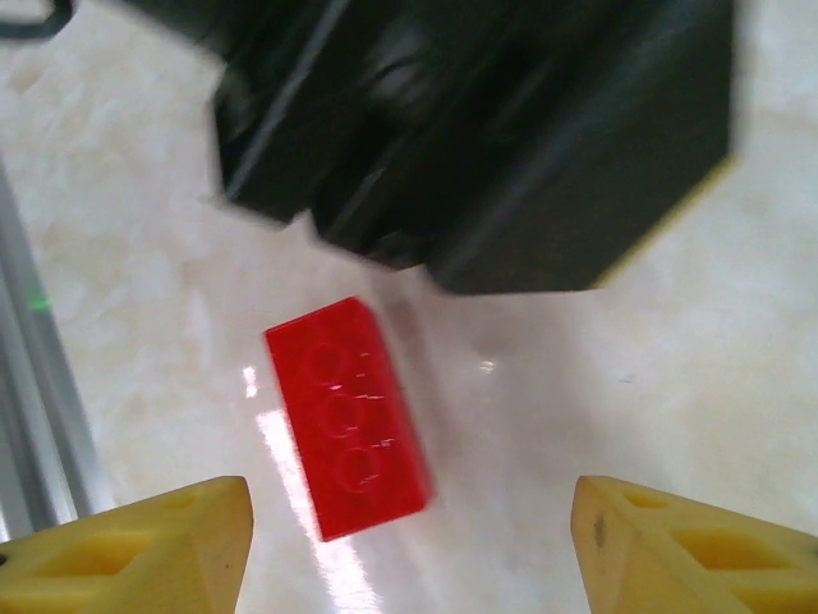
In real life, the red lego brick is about 63 mm long.
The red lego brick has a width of 34 mm.
